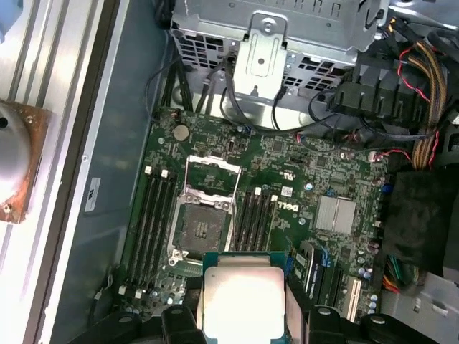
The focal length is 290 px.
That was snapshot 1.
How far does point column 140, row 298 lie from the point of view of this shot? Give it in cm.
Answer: About 35.0 cm.
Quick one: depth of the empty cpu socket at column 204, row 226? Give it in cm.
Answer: About 35.5 cm.
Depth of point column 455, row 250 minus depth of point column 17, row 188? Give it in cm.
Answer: About -13.2 cm.
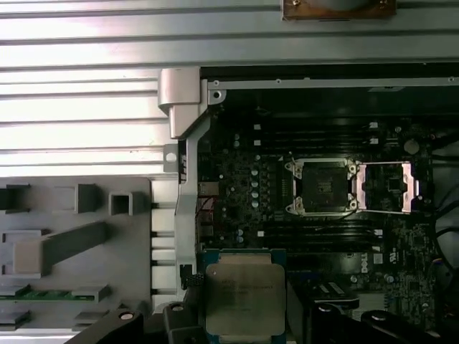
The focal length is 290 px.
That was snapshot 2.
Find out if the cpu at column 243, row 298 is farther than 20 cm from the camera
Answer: No.
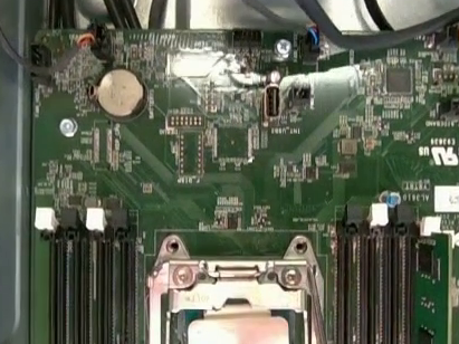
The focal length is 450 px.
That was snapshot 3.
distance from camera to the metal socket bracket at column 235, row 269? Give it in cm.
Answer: About 18.6 cm.
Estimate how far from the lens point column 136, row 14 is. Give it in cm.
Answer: About 21.9 cm.
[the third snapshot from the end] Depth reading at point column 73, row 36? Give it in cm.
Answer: About 38.8 cm.
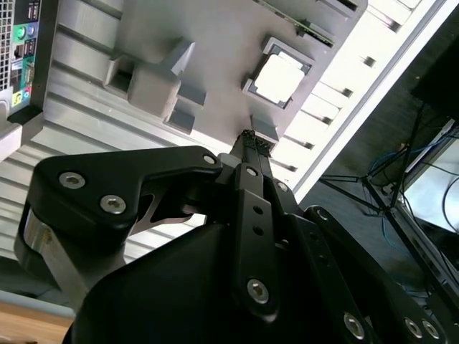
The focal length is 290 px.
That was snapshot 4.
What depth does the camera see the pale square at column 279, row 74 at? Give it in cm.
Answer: About 30.3 cm.
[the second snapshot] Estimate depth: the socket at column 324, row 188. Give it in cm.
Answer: About 37.0 cm.
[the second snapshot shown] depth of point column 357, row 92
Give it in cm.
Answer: About 24.2 cm.
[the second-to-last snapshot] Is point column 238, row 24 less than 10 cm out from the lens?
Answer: No.
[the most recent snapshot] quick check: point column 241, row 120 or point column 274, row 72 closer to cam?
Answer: Point column 274, row 72.
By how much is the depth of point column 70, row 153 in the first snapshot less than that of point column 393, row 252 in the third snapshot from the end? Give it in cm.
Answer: 15.9 cm.
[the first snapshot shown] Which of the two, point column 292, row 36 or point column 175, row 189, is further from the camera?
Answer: Point column 175, row 189.
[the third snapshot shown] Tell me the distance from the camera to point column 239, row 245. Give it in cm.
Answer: About 19.3 cm.
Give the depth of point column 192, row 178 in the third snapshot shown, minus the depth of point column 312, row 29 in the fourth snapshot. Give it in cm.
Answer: -7.5 cm.
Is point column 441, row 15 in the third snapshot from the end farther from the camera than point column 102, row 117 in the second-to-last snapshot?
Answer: Yes.
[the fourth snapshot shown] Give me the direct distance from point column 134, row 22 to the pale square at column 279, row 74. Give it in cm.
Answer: About 16.0 cm.
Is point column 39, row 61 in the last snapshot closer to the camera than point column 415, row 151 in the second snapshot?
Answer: Yes.
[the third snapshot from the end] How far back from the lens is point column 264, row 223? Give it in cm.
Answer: About 36.8 cm.
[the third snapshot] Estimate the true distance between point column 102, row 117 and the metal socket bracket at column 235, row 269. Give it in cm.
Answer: About 8.9 cm.
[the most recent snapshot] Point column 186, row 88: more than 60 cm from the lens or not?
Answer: No.
